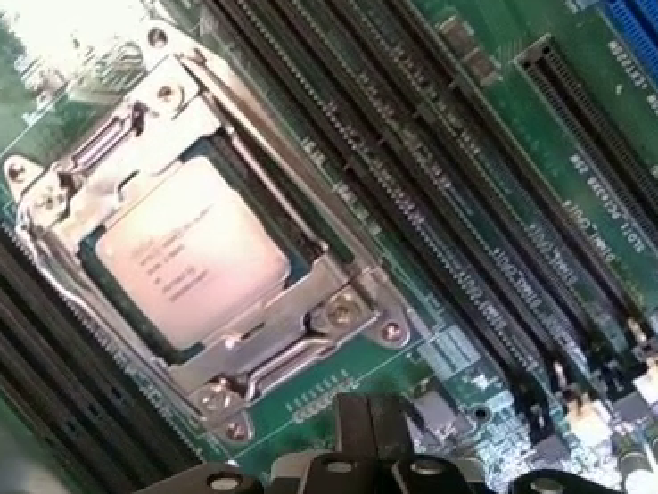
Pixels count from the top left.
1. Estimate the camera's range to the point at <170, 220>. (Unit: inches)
~7.0 inches.
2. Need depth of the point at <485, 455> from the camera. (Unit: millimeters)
~191 millimeters.
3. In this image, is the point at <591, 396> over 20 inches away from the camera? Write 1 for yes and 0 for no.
0
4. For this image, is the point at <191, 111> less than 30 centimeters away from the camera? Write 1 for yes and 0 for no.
1
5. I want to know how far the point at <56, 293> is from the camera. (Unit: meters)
~0.200 meters.
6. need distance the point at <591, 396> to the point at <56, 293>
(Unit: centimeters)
~14.6 centimeters.
